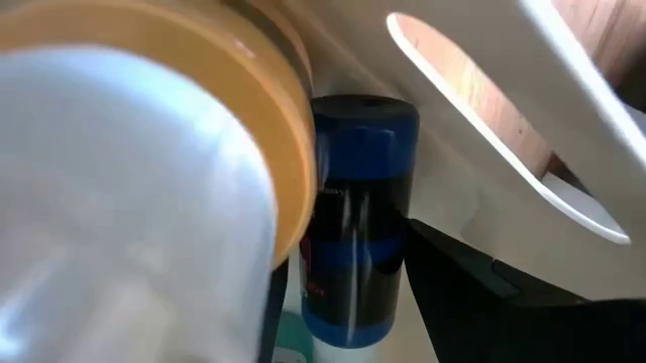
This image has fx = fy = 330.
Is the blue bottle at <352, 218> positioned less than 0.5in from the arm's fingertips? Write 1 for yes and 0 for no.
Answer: 0
